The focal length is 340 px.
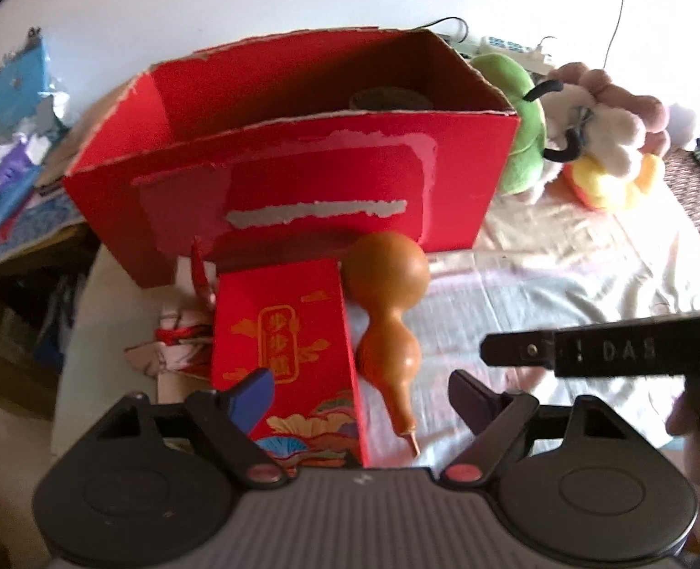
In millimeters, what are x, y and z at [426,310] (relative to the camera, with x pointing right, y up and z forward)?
(54, -19, 237)

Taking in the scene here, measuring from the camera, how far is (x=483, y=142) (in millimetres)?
178

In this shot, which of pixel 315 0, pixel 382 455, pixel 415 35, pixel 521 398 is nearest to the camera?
pixel 521 398

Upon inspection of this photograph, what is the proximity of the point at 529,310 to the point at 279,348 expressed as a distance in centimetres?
18.4

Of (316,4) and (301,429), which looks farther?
(316,4)

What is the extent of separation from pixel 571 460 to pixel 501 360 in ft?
0.34

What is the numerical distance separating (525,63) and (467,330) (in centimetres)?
59.6

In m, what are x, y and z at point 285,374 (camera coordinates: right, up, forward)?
(-0.035, -0.048, 0.175)

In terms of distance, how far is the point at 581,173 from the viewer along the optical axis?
9.78 inches

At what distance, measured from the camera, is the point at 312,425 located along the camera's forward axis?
16.0 cm

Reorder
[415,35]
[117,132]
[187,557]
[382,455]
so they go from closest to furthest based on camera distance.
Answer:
[187,557] → [382,455] → [117,132] → [415,35]

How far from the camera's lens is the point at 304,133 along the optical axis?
162 millimetres

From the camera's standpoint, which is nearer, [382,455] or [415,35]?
[382,455]

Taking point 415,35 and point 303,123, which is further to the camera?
point 415,35

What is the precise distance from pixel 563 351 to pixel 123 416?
156 millimetres

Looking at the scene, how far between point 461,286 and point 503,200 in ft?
0.38

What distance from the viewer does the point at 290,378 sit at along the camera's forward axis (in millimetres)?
173

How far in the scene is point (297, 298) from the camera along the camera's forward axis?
199 millimetres

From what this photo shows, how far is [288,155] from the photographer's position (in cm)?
17.2

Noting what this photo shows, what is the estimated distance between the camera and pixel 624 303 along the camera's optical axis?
23.0 centimetres

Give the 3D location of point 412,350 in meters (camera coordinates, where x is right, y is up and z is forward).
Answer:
(0.036, -0.038, 0.193)

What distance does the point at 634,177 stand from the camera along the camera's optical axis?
212 mm

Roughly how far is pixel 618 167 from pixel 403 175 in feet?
0.68
